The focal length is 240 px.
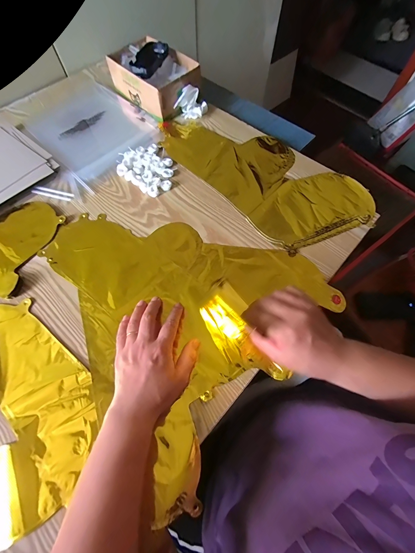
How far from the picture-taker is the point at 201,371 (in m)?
0.351

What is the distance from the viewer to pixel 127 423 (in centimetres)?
25.7

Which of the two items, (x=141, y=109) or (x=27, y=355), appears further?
(x=141, y=109)

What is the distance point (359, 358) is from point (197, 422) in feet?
0.674

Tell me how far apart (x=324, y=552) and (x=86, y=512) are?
19.2 centimetres

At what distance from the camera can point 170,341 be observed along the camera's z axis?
31.7 centimetres

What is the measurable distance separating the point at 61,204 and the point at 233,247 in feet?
1.092

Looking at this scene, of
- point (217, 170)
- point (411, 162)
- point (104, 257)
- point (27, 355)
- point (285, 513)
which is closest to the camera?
point (285, 513)

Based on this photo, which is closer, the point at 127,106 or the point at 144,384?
the point at 144,384

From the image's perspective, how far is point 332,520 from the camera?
7.18 inches

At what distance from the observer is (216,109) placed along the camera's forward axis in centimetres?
58.1

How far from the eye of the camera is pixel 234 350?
13.50 inches

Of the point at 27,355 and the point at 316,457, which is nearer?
the point at 316,457

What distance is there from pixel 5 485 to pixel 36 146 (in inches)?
22.69

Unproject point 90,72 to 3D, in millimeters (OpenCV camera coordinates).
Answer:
(-319, -558, 666)

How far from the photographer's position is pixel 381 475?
0.614ft

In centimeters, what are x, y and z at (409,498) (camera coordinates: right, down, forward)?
(13.9, 15.3, 16.8)

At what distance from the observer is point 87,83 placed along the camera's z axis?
62.7 cm

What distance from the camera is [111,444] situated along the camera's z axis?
244 mm

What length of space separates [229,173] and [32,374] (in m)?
0.464

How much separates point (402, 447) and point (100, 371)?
328 millimetres

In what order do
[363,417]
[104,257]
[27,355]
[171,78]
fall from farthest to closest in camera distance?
[171,78]
[104,257]
[27,355]
[363,417]

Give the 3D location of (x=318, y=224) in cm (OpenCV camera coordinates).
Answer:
(19.6, -9.2, 42.9)
